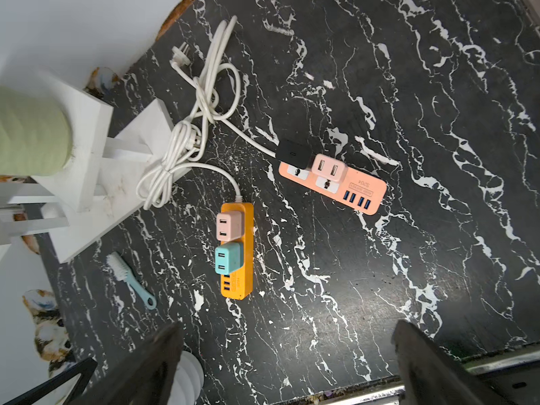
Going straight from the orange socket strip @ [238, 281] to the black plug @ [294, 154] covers 23.2 cm.
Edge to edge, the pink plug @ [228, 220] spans 4.2 cm.
